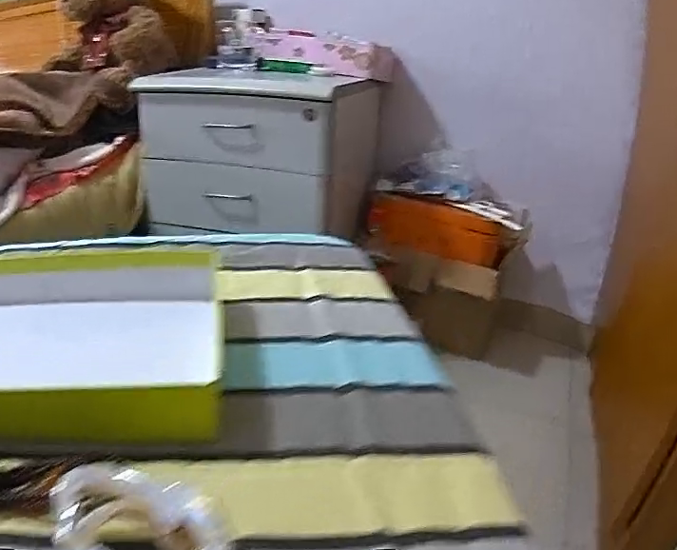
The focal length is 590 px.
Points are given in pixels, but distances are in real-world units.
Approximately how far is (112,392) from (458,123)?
132.2 centimetres

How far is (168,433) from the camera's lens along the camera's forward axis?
25.3cm

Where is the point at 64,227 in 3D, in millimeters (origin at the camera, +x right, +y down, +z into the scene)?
(-494, -103, 996)

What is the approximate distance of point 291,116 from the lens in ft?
3.39

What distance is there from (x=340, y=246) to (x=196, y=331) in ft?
0.61

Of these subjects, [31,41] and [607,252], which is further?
[31,41]

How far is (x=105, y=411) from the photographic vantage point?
0.788 ft

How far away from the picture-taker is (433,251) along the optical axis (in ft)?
4.21

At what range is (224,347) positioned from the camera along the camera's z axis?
0.33m

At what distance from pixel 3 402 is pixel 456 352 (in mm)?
1207

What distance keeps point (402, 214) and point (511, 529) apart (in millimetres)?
1081

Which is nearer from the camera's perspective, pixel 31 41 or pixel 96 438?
pixel 96 438

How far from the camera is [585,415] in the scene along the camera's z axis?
121.5cm

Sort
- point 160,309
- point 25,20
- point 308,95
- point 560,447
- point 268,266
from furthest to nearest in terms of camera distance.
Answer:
point 25,20, point 560,447, point 308,95, point 268,266, point 160,309

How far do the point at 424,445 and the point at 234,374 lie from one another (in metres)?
0.11

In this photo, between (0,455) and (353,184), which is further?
(353,184)

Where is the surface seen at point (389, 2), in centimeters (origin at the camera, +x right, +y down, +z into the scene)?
(16.2, -68.7, 136.6)

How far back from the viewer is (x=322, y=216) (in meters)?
1.10

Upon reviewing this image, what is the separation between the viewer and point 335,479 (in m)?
0.24

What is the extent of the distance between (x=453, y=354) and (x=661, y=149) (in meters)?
0.67

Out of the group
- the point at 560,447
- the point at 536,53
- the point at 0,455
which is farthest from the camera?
the point at 536,53

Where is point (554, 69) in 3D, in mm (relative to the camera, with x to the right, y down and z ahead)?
(543, -513, 1307)

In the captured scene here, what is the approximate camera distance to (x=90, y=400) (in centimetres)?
23.6
